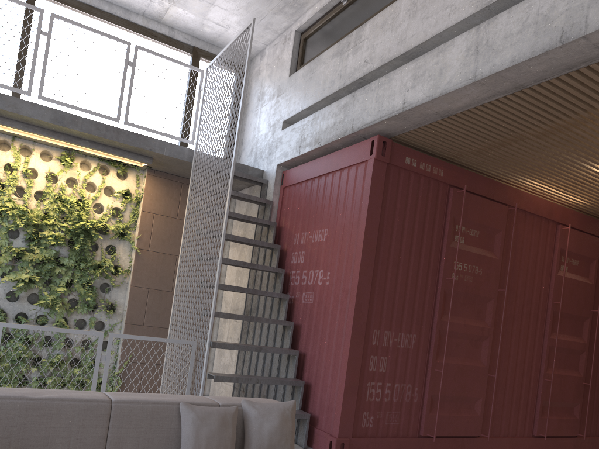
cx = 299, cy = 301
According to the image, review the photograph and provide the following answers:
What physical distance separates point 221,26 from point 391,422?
219 inches

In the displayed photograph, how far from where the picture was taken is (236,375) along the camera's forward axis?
16.2 feet

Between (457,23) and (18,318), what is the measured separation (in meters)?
5.70

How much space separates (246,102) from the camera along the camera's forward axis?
764 centimetres

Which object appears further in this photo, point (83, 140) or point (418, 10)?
point (83, 140)

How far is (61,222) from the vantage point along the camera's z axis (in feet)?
21.2

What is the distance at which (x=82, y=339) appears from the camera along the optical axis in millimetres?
6652

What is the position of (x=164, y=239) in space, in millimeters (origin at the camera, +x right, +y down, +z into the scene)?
(-1828, -846, 6956)

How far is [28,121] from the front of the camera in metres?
5.52

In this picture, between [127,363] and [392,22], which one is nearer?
[392,22]

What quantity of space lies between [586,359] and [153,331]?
5.74 metres

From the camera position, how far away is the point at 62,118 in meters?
5.54

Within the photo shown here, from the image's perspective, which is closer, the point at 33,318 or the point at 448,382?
the point at 448,382

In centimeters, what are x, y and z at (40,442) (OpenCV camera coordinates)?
(-130, 71, 257)

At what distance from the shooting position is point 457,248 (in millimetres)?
5256

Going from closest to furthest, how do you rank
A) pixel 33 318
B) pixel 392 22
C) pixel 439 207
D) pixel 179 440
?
pixel 179 440
pixel 392 22
pixel 439 207
pixel 33 318

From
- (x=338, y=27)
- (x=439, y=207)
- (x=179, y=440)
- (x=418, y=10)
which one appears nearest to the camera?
(x=179, y=440)

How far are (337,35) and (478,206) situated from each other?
248 centimetres

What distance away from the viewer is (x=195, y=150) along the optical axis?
613cm

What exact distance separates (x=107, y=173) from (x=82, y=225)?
88 cm

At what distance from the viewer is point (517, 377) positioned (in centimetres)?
609

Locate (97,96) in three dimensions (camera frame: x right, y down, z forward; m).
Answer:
(-2.62, -2.66, 6.66)

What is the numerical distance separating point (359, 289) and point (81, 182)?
404cm
